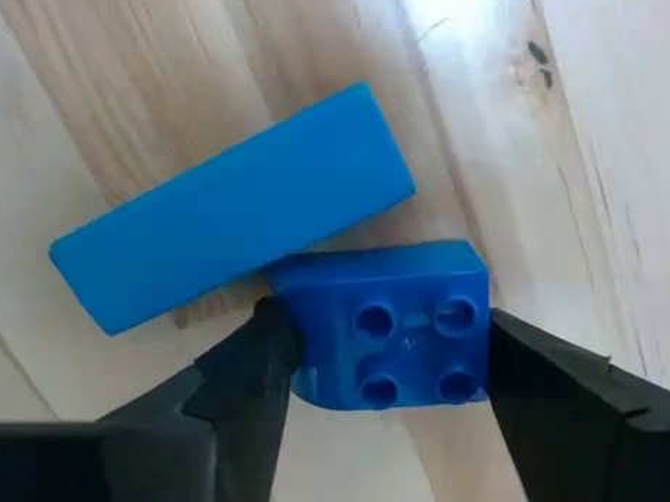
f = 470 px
Suppose the gripper picks items starting from the bottom of the frame and working up. Which of the long blue bar or the small blue four-stud block located at <387, 344> does it pick second? -> the long blue bar
Which side, right or left, should the arm veer to avoid clipping the long blue bar? -> right
If the small blue four-stud block located at <387, 344> were packed so it is in the same image column as the long blue bar, would that mean pushing it right? -> no
Scanning the photo from top to bottom, which of the small blue four-stud block located at <387, 344> or the long blue bar would you reach first? -> the long blue bar
